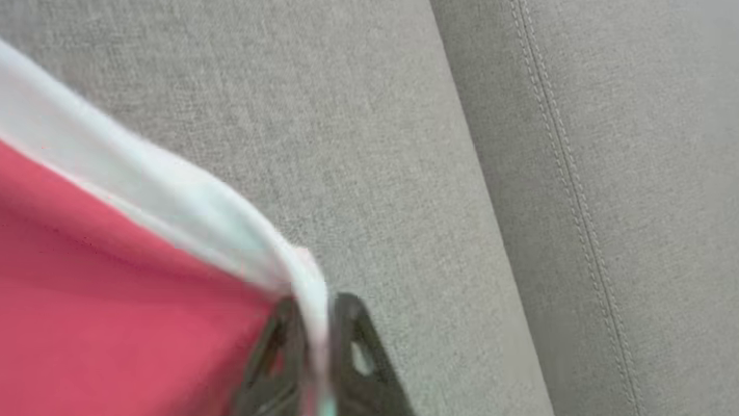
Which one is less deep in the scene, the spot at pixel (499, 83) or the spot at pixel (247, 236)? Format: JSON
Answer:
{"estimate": "spot at pixel (247, 236)"}
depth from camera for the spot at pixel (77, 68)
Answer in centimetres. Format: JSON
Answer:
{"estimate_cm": 14.2}
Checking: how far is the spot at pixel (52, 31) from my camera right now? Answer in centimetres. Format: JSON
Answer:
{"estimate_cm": 14.0}
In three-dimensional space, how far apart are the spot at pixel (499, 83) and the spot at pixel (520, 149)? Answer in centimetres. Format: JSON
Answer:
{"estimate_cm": 4.6}
